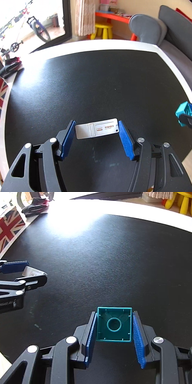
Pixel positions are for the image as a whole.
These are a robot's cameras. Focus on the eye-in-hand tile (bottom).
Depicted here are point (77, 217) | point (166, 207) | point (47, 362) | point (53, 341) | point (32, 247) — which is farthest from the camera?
point (166, 207)

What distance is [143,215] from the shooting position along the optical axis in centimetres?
31.4

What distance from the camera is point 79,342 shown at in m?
0.08

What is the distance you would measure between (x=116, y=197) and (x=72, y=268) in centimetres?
130.4

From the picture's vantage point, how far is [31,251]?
0.32 meters

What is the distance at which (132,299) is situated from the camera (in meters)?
0.21

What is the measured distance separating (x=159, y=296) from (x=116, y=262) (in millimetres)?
106

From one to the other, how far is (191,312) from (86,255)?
23.4 cm

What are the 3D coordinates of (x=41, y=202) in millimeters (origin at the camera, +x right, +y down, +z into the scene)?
(-253, -368, 448)

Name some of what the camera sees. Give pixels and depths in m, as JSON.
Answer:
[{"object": "teal block", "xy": [114, 324], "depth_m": 0.110}]

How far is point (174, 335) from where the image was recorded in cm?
16.8

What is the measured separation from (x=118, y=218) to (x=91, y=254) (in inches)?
5.69

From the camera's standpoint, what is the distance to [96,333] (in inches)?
4.29

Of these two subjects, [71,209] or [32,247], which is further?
[71,209]

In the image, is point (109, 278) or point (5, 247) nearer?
point (109, 278)

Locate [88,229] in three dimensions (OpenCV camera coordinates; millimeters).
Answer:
(-23, -152, 317)

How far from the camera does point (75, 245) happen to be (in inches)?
11.58

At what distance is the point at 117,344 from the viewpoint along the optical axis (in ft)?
0.59
